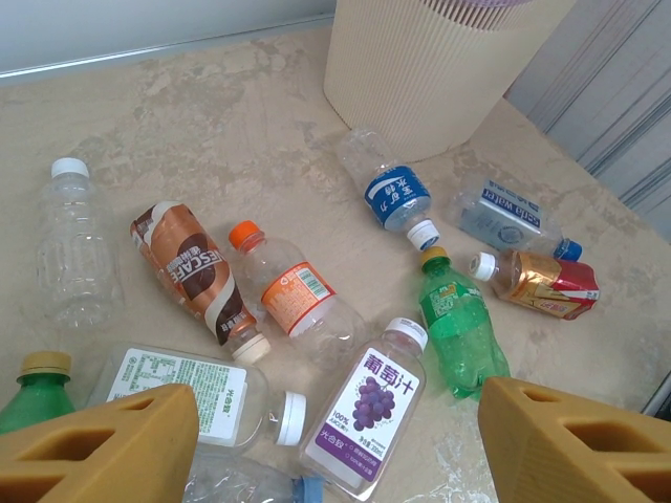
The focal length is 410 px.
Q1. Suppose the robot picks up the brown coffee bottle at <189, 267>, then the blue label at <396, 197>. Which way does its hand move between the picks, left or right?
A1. Right.

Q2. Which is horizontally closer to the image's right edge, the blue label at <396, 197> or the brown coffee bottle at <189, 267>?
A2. The blue label.

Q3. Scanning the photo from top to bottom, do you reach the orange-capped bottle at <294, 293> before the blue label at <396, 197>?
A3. No.

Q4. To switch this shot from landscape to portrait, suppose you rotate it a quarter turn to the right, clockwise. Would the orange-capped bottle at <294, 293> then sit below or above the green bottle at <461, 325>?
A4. Above.

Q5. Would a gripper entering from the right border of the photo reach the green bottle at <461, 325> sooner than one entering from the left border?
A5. Yes.

